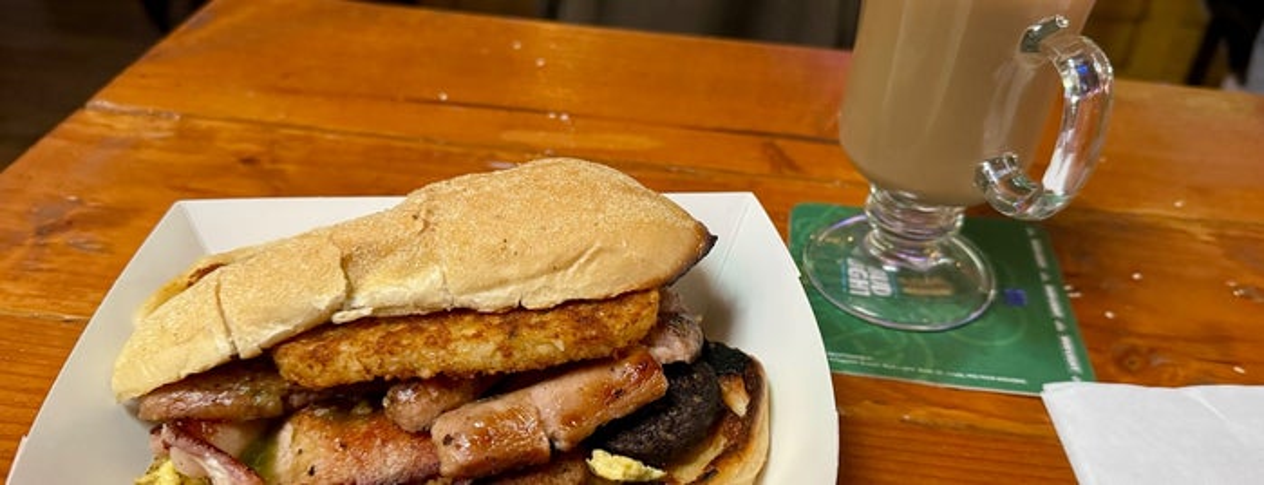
The mug handle located at (1071, 134) has a width of 37 millimeters.
In the comparison of the bread roll located at (422, 263) and the crispy potato patty located at (465, 341), the larger is the bread roll.
End to end, the glass mug base located at (899, 279) spans about 71 millimeters.
Lengthwise, the green card located at (975, 346) comes in at around 94 millimeters.
